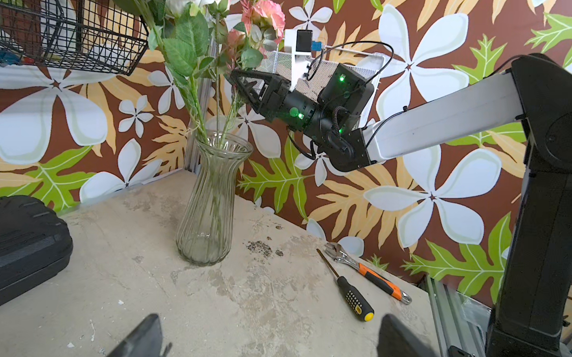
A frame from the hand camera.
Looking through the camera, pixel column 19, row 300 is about 12.6 in away.
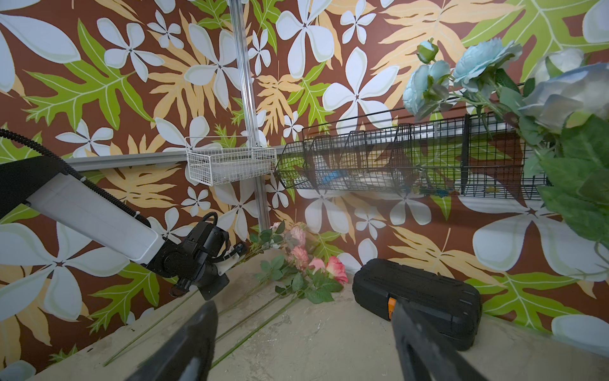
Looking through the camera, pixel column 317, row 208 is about 30.3 in away.
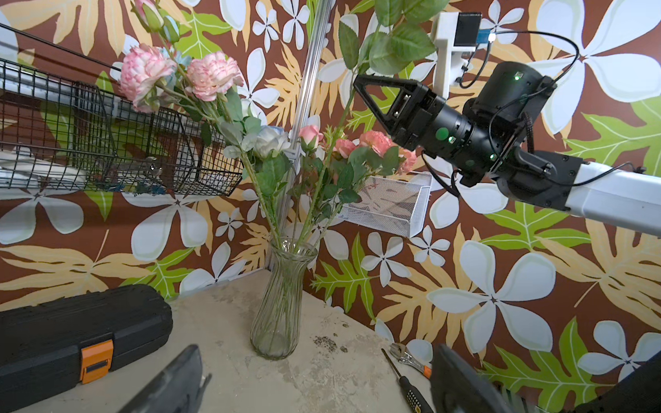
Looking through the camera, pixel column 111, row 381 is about 15.1 in away.
